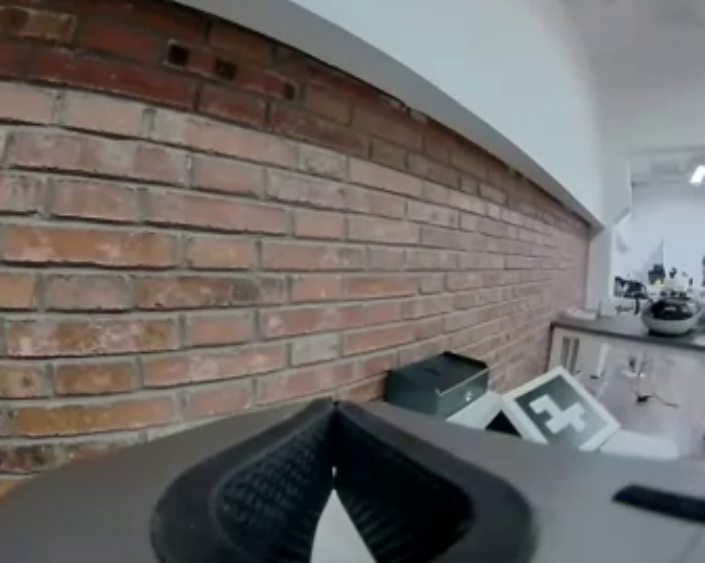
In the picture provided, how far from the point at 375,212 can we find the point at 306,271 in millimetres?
210

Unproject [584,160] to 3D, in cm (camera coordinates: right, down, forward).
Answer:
(141.3, -69.3, 159.1)

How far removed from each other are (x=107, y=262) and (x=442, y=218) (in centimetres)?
75.8

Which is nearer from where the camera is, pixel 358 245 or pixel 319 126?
pixel 319 126

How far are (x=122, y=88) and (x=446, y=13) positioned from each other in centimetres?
67.9

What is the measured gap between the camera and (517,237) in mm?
1217

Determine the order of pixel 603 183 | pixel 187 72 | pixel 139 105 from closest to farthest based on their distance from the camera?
pixel 139 105 → pixel 187 72 → pixel 603 183

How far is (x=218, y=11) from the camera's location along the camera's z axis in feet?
1.091

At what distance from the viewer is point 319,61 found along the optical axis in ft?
1.704

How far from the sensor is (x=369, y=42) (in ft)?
1.362

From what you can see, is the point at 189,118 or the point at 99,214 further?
the point at 189,118

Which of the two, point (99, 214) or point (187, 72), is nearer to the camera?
point (99, 214)

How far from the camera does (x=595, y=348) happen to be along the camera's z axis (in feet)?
7.952

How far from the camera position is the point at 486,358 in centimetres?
111.1

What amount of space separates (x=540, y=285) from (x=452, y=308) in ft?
2.857

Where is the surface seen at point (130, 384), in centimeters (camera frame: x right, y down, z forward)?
(-31.1, 15.4, 38.6)

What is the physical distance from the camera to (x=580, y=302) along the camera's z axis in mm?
2299

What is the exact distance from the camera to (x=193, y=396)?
0.450 m

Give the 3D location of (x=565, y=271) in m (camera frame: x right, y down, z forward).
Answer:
(1.370, -0.041, 1.840)

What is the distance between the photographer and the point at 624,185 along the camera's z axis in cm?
222.9

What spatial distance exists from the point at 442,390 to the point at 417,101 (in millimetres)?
617

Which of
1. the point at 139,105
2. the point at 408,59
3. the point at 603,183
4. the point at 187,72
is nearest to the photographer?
the point at 139,105

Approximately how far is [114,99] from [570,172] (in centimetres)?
172.3
